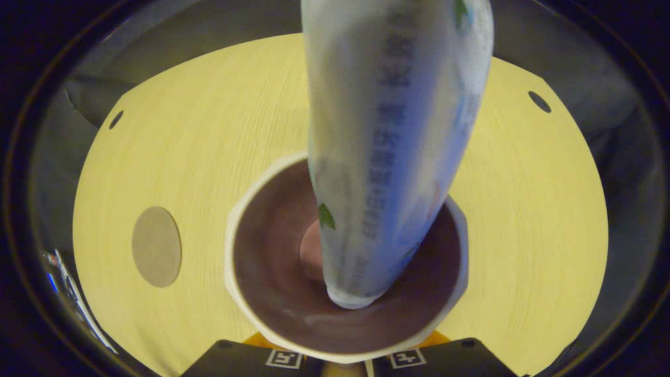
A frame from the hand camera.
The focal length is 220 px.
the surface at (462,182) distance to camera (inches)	6.4
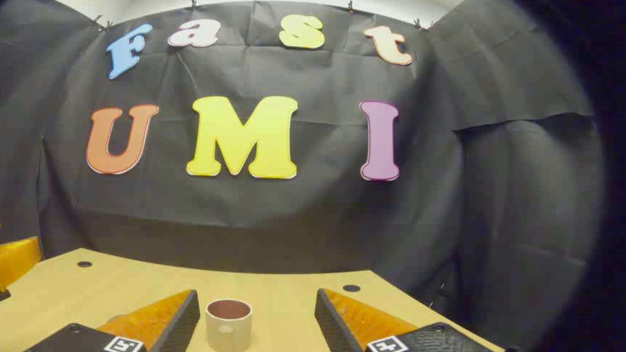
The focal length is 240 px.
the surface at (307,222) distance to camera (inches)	27.9
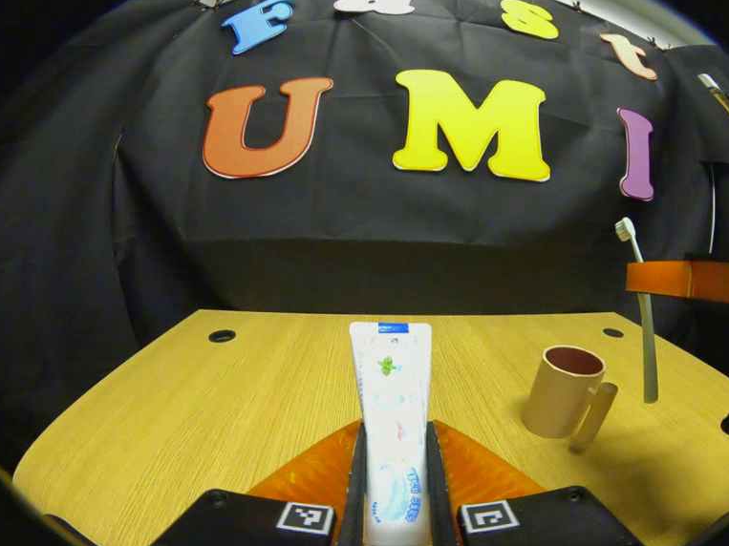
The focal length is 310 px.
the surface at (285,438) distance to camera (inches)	10.3
